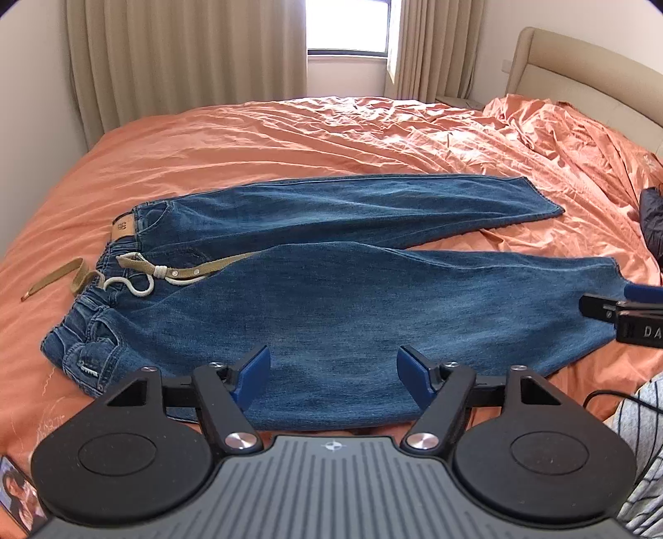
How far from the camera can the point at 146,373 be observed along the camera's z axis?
0.08 meters

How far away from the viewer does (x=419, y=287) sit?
388 millimetres

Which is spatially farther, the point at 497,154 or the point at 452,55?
the point at 452,55

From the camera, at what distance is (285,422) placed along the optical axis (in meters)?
0.24

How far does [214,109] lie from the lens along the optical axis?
37.84 inches

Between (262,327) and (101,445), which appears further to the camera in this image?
(262,327)

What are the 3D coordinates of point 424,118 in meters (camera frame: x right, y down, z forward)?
(0.302, -0.559, 0.954)

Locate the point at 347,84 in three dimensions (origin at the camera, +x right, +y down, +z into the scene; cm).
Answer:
(5.1, -118.5, 163.3)

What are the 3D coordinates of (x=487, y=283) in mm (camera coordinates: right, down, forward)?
(207, 9, 393)

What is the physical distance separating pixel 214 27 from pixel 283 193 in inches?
55.74

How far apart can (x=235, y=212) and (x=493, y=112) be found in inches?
49.89

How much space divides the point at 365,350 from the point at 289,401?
0.315 ft

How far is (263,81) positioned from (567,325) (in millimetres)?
1717

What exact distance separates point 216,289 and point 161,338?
0.09 metres

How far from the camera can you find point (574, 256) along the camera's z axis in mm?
477

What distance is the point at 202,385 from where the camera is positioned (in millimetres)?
81

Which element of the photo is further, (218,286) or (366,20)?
(366,20)

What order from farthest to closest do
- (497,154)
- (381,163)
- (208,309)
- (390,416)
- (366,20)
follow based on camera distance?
(366,20) > (497,154) > (381,163) > (208,309) > (390,416)

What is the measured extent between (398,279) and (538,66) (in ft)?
5.40

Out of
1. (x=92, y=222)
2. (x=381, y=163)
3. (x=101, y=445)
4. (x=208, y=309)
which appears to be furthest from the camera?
(x=381, y=163)

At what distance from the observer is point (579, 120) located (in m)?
0.79

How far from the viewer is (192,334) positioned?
290 millimetres

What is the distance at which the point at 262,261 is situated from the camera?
348 millimetres
